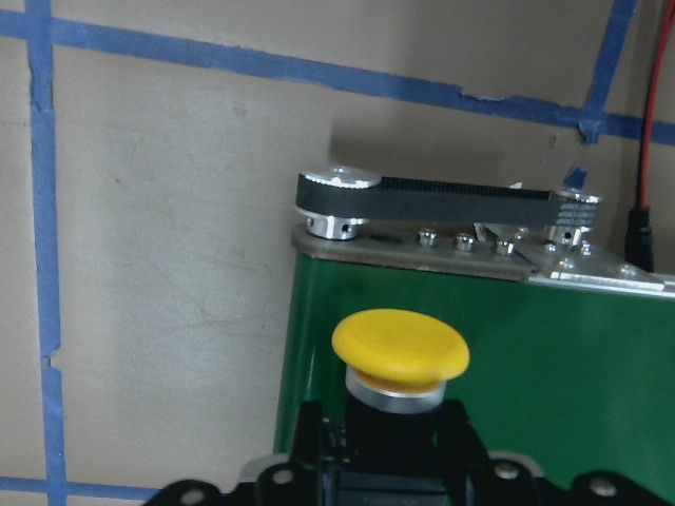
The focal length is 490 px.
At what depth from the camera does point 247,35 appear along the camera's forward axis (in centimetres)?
20.4

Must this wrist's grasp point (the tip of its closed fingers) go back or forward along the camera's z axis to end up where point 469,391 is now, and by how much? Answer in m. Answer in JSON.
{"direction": "forward", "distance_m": 0.024}

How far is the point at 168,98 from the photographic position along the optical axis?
8.28 inches

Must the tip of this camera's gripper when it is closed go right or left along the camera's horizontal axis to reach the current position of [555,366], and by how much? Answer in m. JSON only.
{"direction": "right", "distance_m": 0.068}

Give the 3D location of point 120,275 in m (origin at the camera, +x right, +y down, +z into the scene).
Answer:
(-0.107, 0.011, 0.237)

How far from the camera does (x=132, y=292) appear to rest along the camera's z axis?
24.0 cm

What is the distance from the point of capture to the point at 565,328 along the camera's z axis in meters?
0.177

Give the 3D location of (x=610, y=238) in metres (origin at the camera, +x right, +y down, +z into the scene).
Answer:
(0.136, -0.007, 0.246)

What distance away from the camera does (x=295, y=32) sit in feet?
0.672

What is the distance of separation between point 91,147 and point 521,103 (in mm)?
193

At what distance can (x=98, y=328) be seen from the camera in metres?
0.246

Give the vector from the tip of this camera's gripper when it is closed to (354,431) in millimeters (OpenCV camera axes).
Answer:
(-8, -7, -20)

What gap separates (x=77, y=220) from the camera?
8.90 inches

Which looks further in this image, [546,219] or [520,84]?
[520,84]

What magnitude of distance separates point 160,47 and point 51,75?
48 millimetres

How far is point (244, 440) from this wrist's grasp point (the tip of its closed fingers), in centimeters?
14.1

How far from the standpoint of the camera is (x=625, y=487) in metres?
0.102

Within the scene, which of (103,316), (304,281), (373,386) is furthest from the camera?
(103,316)

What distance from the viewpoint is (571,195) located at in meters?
0.196

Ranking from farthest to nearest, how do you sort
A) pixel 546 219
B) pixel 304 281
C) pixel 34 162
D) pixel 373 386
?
pixel 34 162, pixel 546 219, pixel 304 281, pixel 373 386

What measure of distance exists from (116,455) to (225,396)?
2.89 inches

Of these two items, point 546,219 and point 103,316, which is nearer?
point 546,219

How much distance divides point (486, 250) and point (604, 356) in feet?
0.202

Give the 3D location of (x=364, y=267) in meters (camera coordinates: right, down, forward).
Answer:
(0.007, 0.005, 0.164)

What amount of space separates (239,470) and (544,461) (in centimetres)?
16.9

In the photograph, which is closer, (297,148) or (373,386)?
(373,386)

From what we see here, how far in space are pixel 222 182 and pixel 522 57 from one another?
14.5 centimetres
